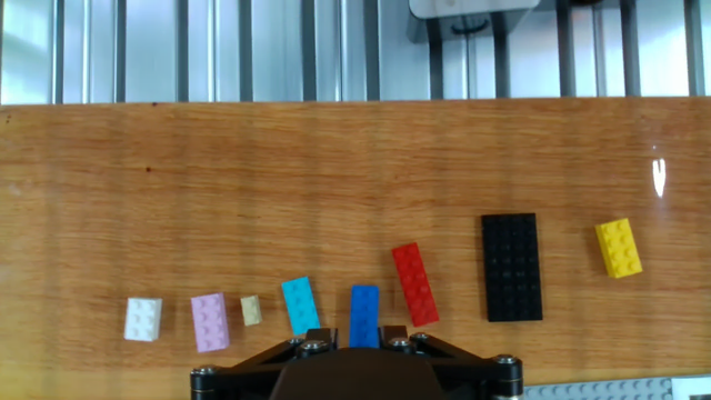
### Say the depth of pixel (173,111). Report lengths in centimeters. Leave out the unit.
31.4

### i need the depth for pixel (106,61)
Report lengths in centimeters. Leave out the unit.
31.9

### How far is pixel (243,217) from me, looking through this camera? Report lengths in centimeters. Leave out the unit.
31.0

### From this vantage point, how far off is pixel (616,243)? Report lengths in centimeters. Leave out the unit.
29.4

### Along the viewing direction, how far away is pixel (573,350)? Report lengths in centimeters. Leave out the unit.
30.2

